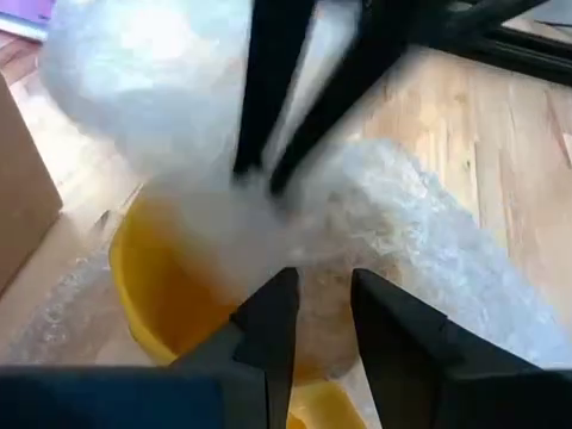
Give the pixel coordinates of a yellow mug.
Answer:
[153, 302]

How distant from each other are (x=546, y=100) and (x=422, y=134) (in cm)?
16.7

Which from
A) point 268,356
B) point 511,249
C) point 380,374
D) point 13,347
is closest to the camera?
point 268,356

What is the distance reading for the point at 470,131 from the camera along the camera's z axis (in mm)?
330

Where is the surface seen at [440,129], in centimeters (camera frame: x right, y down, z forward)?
(13.1, -7.2, 32.6)

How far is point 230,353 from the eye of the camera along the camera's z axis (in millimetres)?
61

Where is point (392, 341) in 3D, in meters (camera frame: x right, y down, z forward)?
(0.021, 0.025, 0.075)

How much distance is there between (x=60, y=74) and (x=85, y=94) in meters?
0.015

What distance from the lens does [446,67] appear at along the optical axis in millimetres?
397

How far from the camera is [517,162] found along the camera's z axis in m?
0.310

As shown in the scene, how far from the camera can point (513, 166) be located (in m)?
0.307

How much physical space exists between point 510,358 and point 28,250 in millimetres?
225

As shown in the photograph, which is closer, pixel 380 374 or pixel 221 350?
pixel 221 350

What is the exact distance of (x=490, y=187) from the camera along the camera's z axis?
286mm

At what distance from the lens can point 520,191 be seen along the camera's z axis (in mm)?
287

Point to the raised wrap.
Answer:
[321, 280]

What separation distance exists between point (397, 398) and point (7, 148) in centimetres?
19.3

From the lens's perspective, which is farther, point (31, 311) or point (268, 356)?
point (31, 311)

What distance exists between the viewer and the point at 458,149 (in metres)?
0.311
